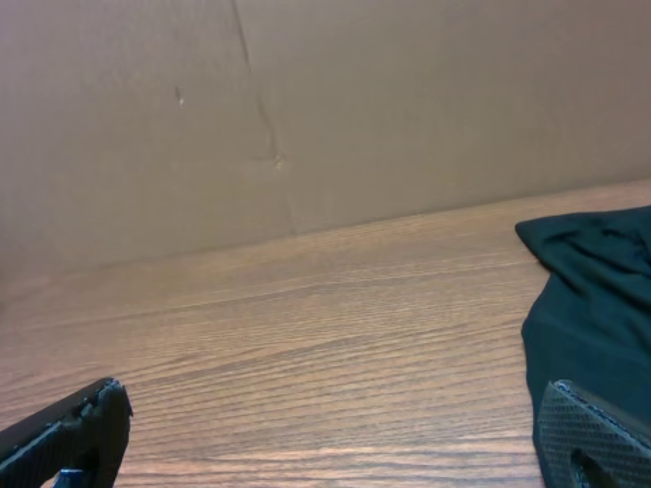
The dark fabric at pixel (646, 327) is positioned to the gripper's right.
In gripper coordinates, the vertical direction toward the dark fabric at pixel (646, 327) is down.
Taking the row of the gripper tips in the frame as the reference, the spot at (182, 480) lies below it.
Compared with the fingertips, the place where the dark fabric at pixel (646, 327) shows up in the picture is higher.
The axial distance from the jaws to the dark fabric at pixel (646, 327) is 21 cm.
